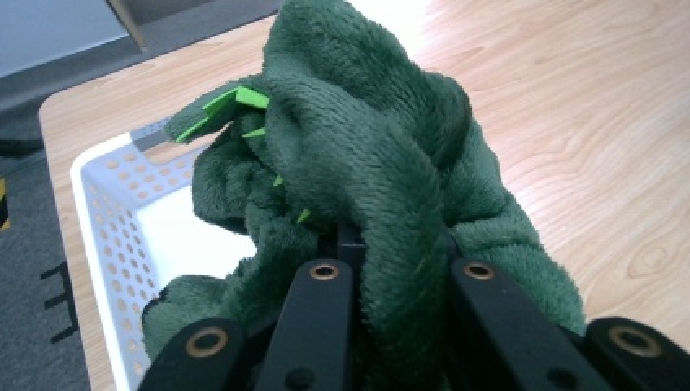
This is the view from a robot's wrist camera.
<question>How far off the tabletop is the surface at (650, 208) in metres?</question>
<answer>0.000</answer>
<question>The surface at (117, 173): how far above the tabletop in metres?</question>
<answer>0.051</answer>
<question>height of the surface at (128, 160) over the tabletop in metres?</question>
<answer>0.059</answer>
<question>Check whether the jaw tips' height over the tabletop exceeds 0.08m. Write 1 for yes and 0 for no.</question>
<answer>1</answer>
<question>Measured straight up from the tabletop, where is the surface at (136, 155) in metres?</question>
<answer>0.062</answer>
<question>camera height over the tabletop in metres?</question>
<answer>0.291</answer>
